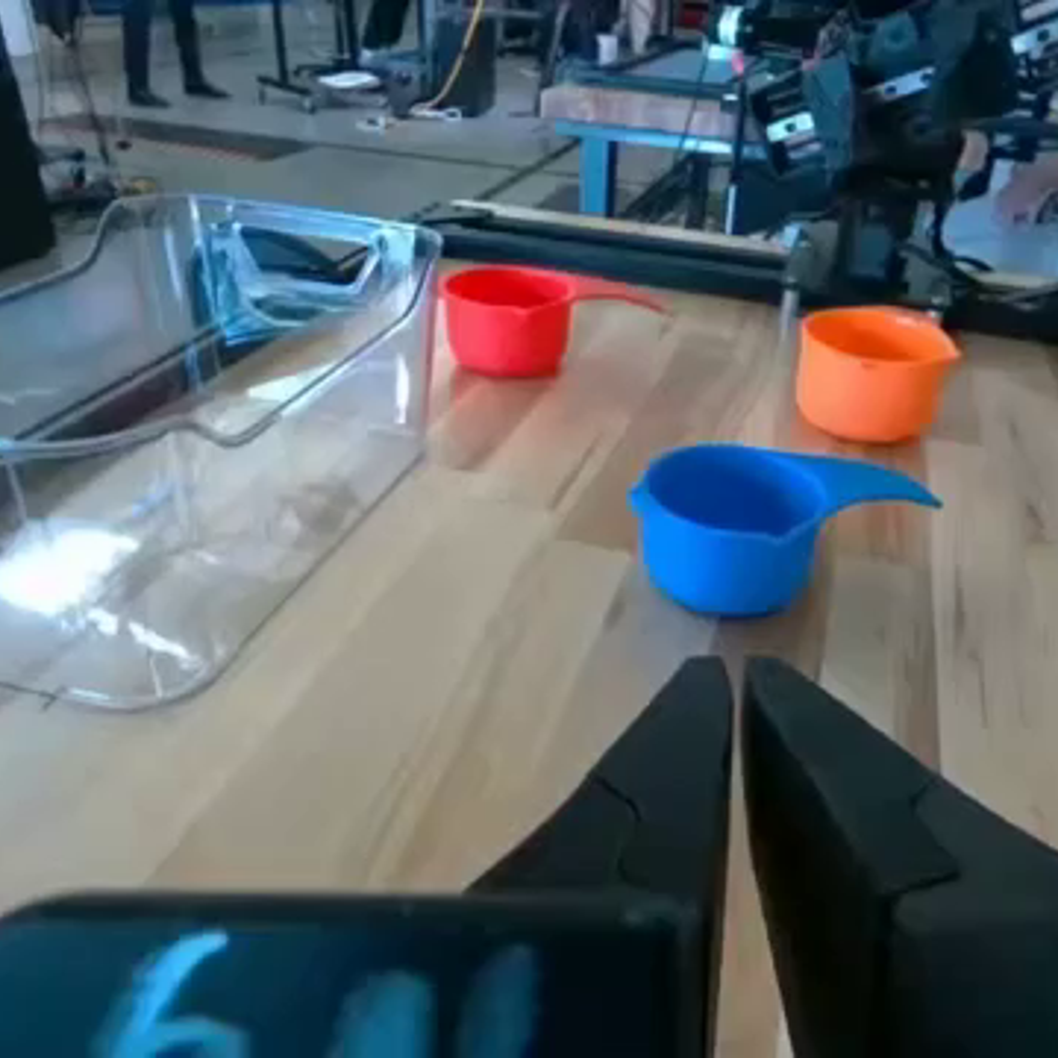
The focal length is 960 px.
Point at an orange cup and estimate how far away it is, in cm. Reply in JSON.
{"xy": [847, 401], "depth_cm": 51.3}
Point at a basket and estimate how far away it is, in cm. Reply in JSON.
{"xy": [77, 465], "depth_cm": 27.4}
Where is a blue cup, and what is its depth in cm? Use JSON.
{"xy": [730, 501], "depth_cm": 42.3}
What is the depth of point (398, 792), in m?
0.302
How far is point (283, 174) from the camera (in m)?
4.006
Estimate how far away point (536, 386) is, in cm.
57.5
